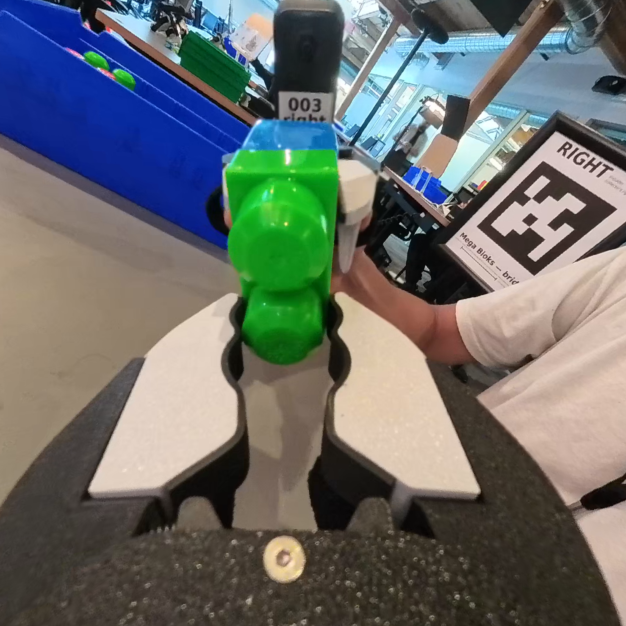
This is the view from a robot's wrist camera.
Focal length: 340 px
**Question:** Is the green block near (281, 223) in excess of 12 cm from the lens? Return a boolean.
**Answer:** false

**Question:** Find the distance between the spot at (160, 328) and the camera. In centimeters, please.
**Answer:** The spot at (160, 328) sits about 25.4 cm away.

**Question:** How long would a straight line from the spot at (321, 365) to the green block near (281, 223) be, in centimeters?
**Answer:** About 27.5 cm, straight-line.

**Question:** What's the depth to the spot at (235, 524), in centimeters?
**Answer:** I'd say 18.2 cm.

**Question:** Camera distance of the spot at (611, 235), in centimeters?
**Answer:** The spot at (611, 235) sits about 61.3 cm away.

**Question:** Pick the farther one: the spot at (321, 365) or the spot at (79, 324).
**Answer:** Probably the spot at (321, 365).

